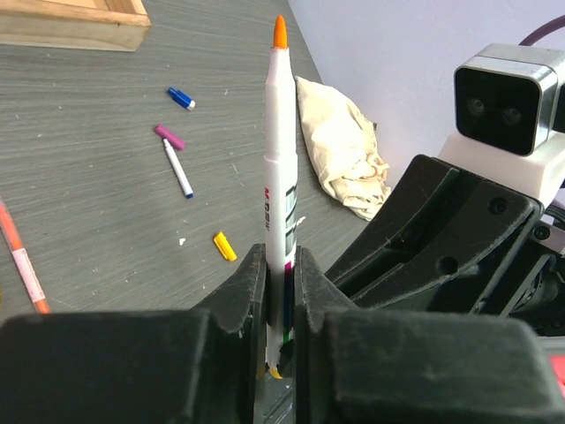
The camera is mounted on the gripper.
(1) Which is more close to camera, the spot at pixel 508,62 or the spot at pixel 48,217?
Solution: The spot at pixel 508,62
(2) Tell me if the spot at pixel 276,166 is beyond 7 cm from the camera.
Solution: Yes
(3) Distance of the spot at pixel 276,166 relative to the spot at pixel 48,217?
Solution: 32.1 cm
